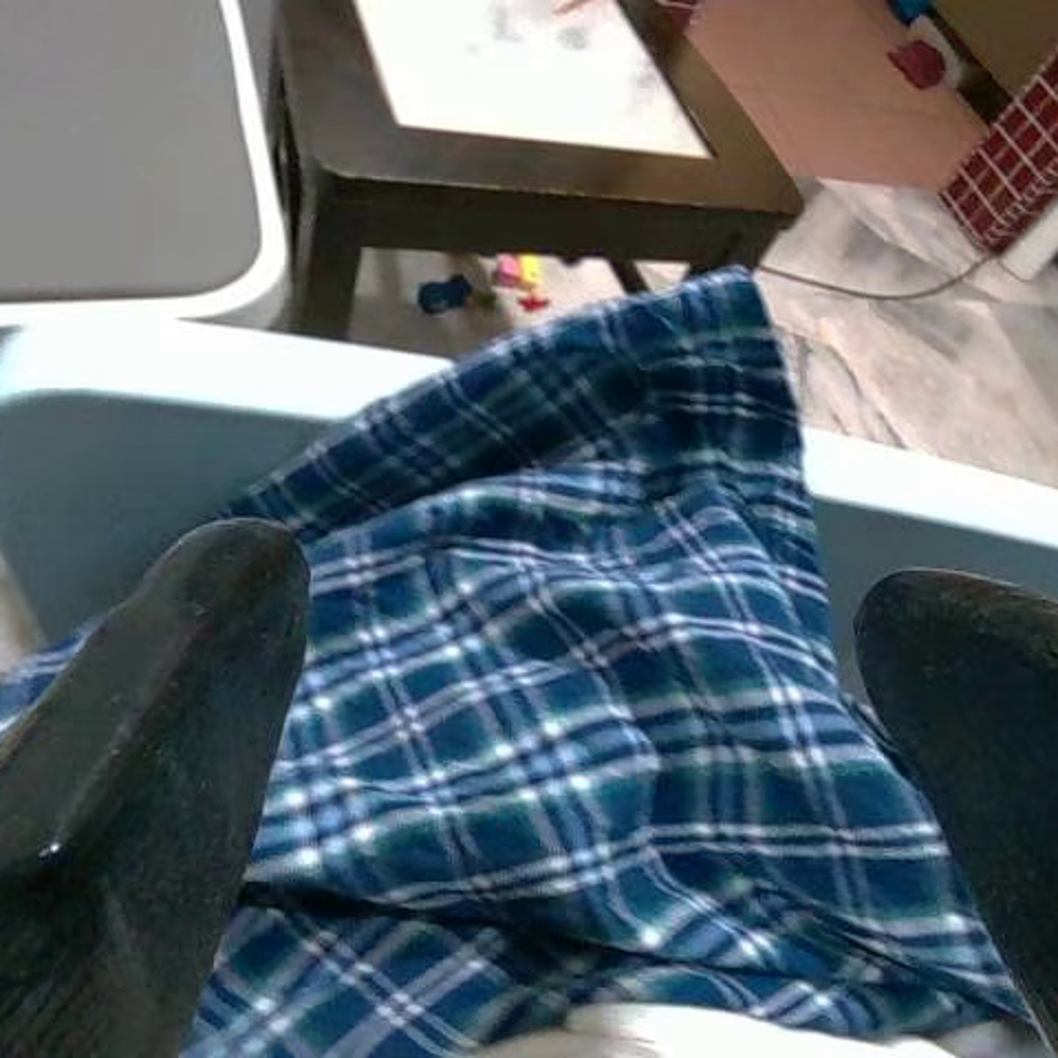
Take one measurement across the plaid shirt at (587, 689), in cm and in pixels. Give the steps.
Physical size ≈ 13.5 cm
Endpoints: (571, 318), (602, 999)
Size in pixels = √((602 - 571)² + (999 - 318)²) = 682 px
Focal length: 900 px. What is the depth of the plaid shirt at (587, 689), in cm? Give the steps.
Distance from the camera = focal length · physical size / size in pixels = 900 · 13.5 / 682 = 17.8 cm
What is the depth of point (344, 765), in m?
0.168
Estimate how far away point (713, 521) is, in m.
0.198
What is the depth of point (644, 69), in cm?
81.2
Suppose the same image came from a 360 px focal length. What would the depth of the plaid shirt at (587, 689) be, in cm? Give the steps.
Distance from the camera = focal length · physical size / size in pixels = 360 · 13.5 / 682 = 7.1 cm
